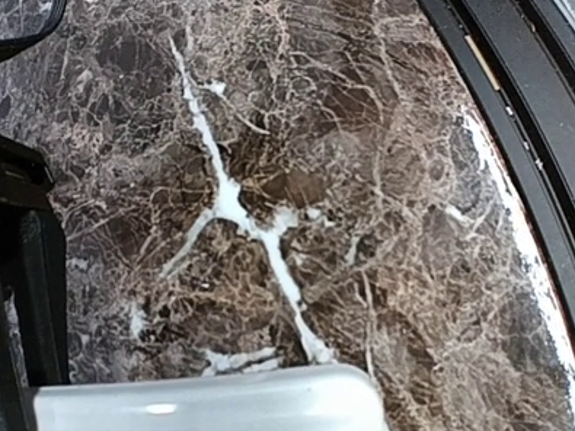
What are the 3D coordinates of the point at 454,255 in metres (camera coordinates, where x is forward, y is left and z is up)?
(0.180, -0.063, -0.014)

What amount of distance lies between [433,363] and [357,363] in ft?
0.09

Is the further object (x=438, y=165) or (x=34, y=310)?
(x=438, y=165)

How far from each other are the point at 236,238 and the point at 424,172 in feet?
0.27

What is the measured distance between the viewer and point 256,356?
19.2 centimetres

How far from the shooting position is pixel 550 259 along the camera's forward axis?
16.9cm

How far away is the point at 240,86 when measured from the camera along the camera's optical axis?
226 mm

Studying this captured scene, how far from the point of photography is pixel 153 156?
230 millimetres

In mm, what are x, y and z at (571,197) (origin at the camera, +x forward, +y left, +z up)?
(172, -110, 9)

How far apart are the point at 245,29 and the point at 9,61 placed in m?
0.17

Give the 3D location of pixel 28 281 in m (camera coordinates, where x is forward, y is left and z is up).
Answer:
(0.117, 0.068, -0.017)

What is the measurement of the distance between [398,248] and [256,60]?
109mm

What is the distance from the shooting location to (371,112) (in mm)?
204

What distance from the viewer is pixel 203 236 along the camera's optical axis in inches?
8.33

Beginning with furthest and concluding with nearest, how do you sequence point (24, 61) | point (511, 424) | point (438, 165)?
1. point (24, 61)
2. point (438, 165)
3. point (511, 424)

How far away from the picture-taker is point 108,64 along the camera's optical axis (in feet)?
0.84

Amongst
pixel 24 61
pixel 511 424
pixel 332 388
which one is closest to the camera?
pixel 332 388

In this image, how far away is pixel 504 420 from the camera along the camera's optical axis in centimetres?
15.9

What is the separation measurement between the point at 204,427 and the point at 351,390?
1.26 inches

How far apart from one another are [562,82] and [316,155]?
0.362 feet

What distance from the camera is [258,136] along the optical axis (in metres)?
0.22

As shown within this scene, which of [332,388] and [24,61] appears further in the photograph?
[24,61]

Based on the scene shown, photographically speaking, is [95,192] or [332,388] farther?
[95,192]
